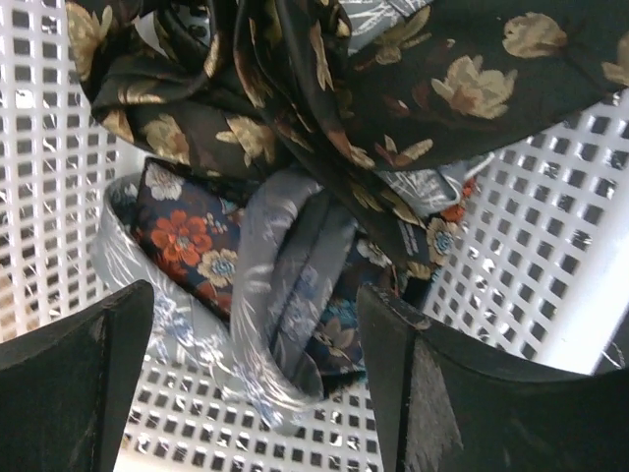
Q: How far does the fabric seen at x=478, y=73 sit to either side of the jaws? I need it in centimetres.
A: 9.2 cm right
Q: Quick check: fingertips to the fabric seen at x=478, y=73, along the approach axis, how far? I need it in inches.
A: 3.2 in
